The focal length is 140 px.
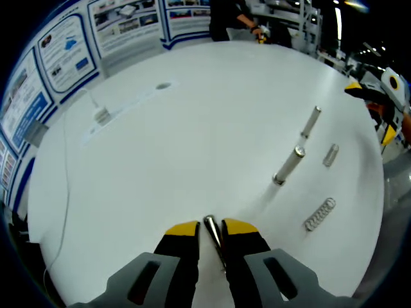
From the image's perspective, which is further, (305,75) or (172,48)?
(172,48)

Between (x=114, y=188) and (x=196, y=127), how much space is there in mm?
150

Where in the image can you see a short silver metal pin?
(209, 224)

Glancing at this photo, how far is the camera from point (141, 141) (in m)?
0.196

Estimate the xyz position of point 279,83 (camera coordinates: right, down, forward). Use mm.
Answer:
(196, -201, 294)

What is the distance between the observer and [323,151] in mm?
162

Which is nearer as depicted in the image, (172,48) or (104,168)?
(104,168)

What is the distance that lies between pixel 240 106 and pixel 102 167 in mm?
260

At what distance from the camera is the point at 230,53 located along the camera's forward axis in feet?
1.642

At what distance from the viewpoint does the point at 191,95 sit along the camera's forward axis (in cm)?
26.0

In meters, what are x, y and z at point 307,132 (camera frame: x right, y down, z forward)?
(0.157, -0.038, 0.170)

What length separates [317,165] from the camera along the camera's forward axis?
15.0 centimetres

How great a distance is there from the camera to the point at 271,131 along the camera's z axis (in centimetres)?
19.0

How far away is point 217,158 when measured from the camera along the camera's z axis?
0.169 meters

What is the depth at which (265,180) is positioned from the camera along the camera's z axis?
147 millimetres

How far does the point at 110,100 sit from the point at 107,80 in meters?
0.369

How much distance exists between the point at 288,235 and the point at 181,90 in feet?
1.071

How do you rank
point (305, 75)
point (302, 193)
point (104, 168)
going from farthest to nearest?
point (305, 75)
point (104, 168)
point (302, 193)
